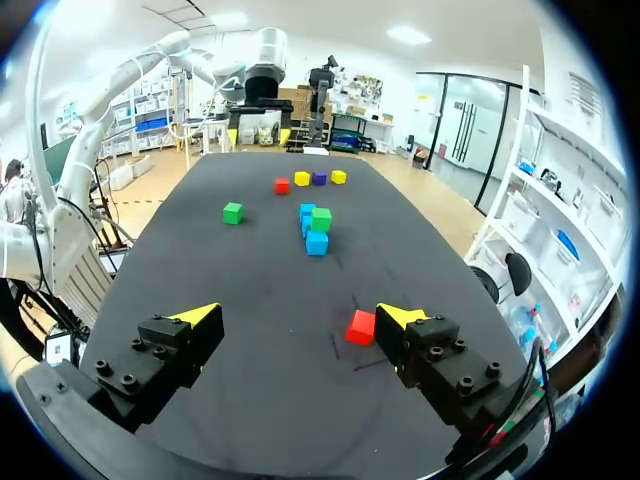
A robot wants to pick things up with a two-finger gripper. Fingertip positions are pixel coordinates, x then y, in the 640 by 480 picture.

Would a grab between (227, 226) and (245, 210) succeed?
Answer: Yes

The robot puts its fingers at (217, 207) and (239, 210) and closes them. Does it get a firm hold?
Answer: No

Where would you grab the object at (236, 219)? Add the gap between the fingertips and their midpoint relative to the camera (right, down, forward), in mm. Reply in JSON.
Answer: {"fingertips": [[220, 226], [244, 208]], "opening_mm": 77, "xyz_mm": [-144, -32, 401]}

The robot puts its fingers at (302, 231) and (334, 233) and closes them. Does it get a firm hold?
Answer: Yes

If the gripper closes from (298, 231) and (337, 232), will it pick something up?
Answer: Yes

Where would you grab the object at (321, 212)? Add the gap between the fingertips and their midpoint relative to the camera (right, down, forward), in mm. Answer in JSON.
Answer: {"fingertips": [[301, 230], [334, 233]], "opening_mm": 55, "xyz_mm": [20, -2, 353]}

